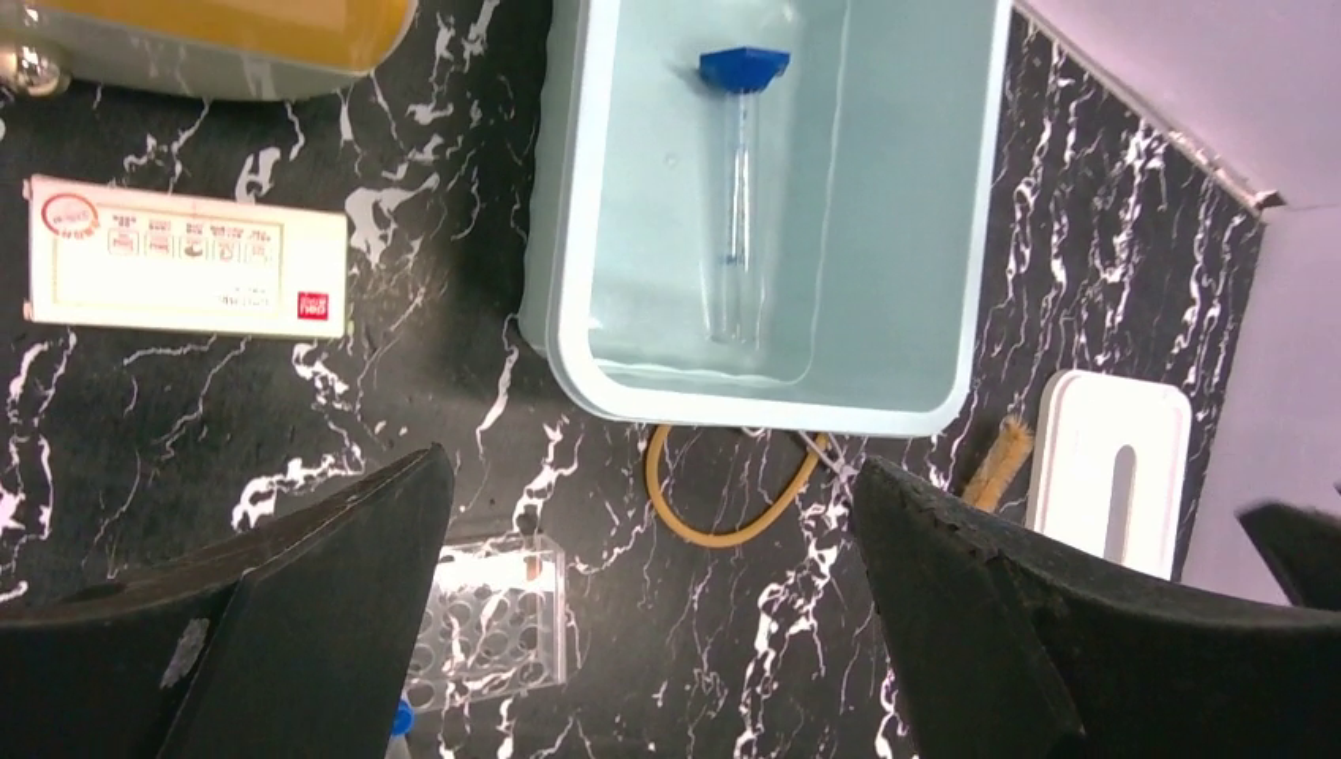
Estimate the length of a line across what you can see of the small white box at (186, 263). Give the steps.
Actual size ≈ 5.5 cm
Endpoints: (182, 329), (191, 197)
Size in pixels = sqrt((191 - 182)^2 + (329 - 197)^2) = 132 px
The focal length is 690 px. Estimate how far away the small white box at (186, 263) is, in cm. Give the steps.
Distance = focal length * actual size / size in pixels = 690 * 5.5 / 132 = 28.8 cm
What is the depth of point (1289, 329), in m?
0.727
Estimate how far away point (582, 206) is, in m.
0.242
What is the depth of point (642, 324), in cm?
41.1
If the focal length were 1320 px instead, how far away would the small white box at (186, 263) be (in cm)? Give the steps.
Distance = focal length * actual size / size in pixels = 1320 * 5.5 / 132 = 55.0 cm
